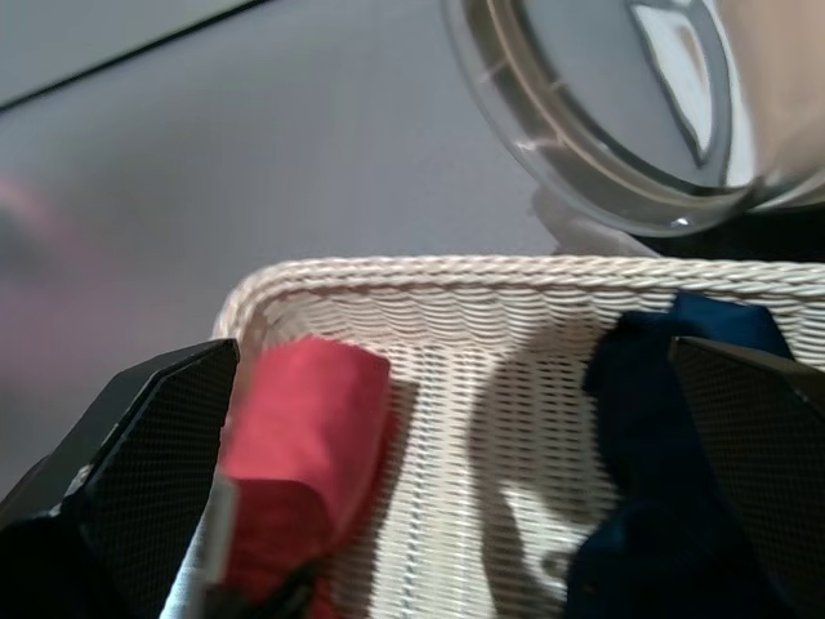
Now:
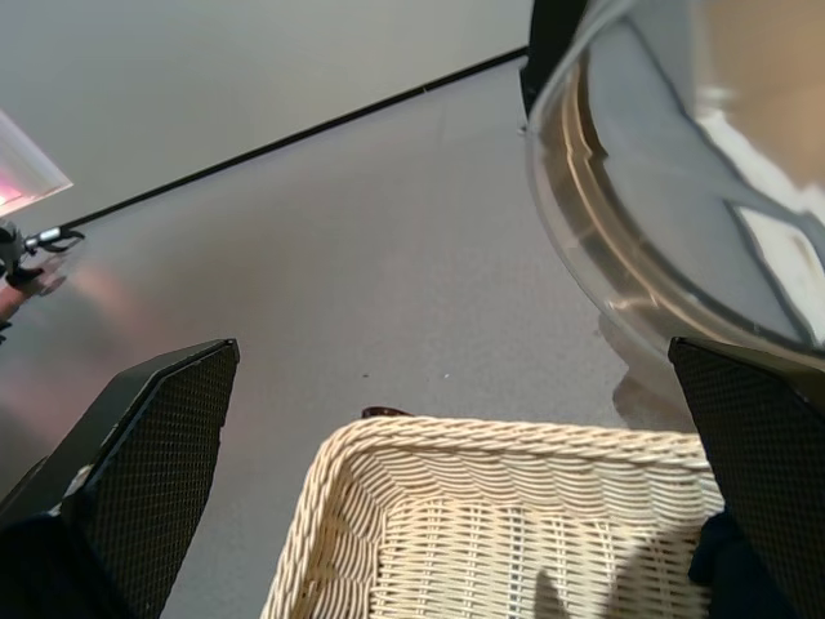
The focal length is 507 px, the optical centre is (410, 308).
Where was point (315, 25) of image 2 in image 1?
out of view
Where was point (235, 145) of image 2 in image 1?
[142, 27]
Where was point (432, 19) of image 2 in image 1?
out of view
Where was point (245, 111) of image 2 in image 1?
out of view
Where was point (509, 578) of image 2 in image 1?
[423, 408]
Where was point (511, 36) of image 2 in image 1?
out of view
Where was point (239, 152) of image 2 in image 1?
[148, 37]
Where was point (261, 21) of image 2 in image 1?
out of view
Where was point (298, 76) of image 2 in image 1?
out of view
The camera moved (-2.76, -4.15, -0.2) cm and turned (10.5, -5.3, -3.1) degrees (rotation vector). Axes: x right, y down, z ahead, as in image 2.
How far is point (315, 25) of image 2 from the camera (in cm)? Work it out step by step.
In image 1: out of view, so can't triangulate
Estimated depth ≈ 153.7 cm
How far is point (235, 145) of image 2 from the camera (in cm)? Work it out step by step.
In image 1: (142, 27)
Lens distortion: small
Without the rotation = (142, 27) rotated by (-10.5, 5.3, 3.1) degrees = (229, 136)
Parallax in y = 136 − 145 = -9 px, too small to triangulate
Estimated depth ≈ 187.4 cm
